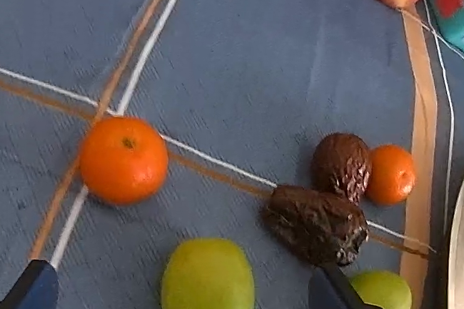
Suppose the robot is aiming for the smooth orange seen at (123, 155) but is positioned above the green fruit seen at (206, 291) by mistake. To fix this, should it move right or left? Left
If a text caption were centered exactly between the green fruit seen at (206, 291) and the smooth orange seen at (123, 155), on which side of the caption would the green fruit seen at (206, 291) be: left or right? Right
